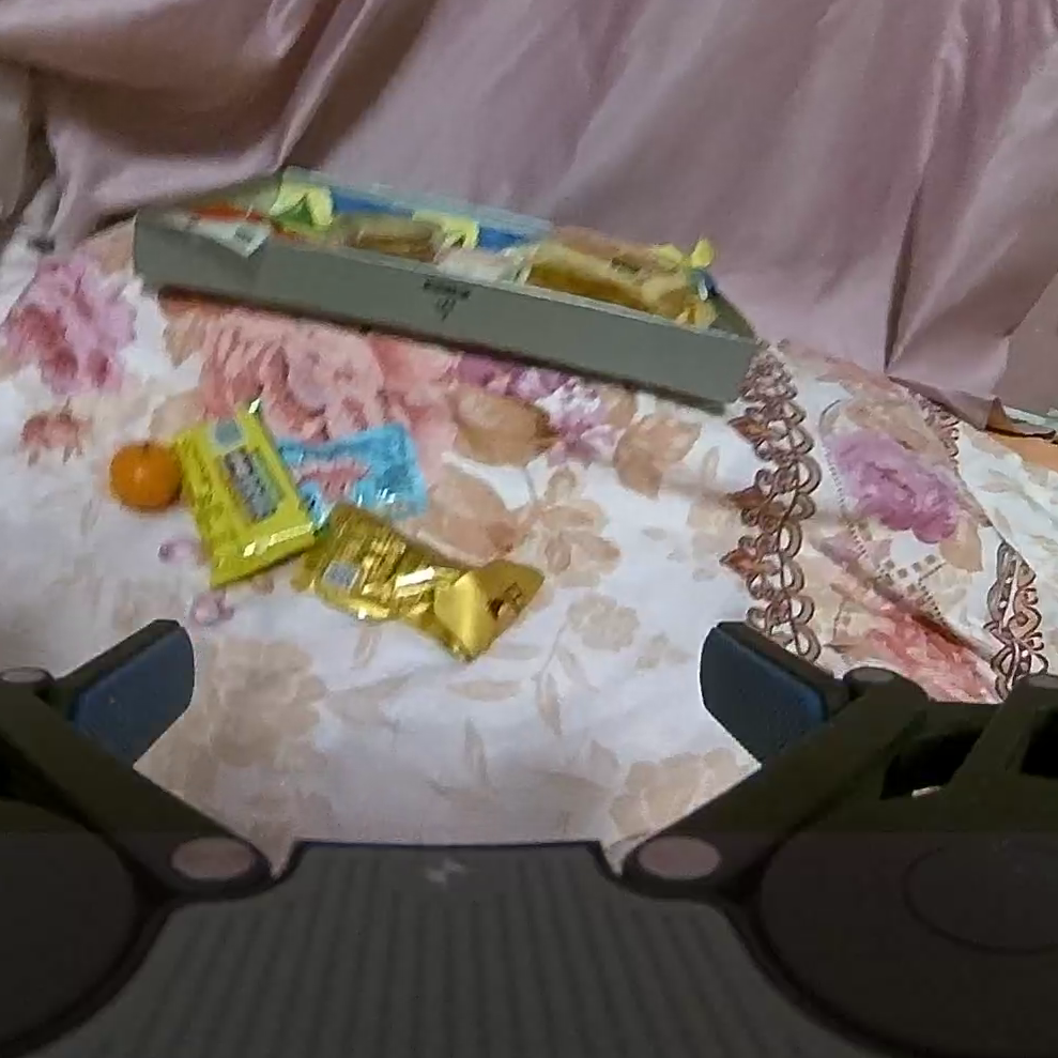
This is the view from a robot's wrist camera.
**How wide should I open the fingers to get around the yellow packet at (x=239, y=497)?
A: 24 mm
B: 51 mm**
B

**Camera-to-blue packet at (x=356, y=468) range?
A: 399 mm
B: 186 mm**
A

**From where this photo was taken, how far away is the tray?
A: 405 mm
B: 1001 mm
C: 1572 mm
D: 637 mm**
A

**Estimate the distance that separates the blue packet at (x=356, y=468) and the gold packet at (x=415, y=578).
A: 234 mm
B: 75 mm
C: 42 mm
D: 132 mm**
B

